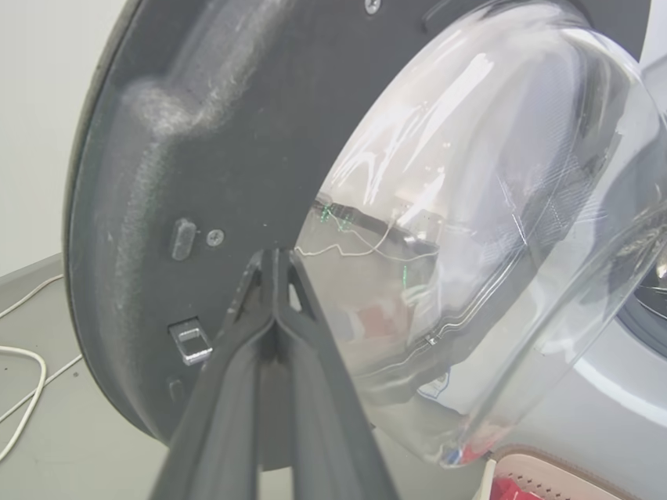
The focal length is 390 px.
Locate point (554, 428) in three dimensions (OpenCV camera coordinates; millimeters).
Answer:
(322, 261, 597)

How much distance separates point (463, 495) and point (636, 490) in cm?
24.7

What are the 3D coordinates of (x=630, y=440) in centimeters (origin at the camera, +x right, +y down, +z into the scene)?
(39.9, 25.8, 55.2)

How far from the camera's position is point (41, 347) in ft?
2.304

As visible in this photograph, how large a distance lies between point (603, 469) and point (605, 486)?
6.8 centimetres

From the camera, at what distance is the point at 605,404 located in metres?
0.546

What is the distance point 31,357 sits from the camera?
68.1 cm

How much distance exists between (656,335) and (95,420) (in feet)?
2.689

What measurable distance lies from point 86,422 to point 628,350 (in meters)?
0.802

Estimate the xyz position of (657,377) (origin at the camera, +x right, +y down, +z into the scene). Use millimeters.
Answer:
(409, 161, 519)

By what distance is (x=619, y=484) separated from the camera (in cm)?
58.8

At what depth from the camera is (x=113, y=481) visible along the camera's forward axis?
538 millimetres

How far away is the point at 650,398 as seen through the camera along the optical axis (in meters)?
0.532

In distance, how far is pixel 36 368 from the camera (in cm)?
66.4

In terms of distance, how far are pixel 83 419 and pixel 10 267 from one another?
1.258 ft

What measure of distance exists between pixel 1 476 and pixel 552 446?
32.27 inches

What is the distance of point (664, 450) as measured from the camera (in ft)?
1.759

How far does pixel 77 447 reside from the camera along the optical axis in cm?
56.6
